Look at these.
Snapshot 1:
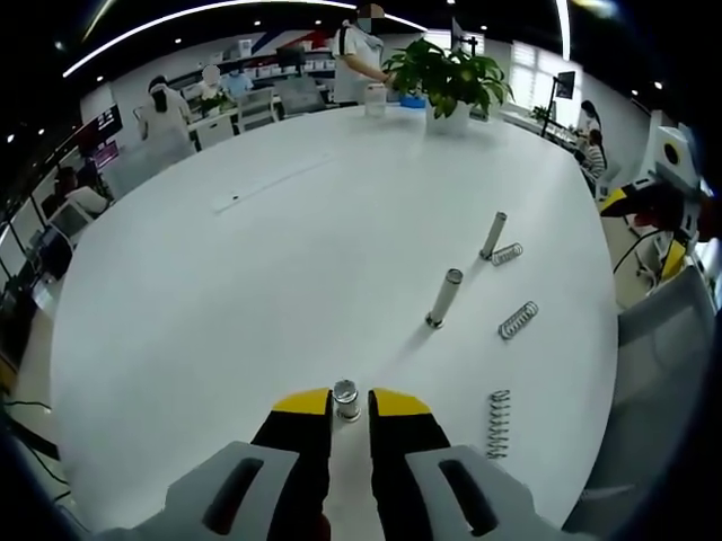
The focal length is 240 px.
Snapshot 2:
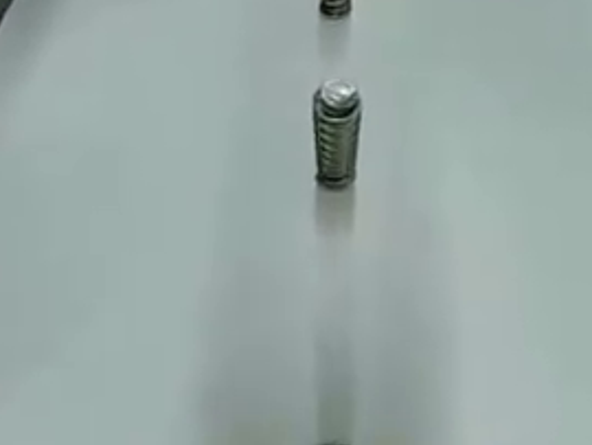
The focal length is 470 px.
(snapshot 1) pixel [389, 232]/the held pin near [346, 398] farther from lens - Pixel [389, 232].
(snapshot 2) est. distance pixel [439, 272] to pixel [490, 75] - 10.7 cm.
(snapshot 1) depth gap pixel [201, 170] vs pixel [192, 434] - 36.5 cm.
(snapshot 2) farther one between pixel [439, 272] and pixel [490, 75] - Pixel [490, 75].
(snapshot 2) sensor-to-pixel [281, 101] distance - 20.7 cm.
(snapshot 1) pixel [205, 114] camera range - 221.9 cm.
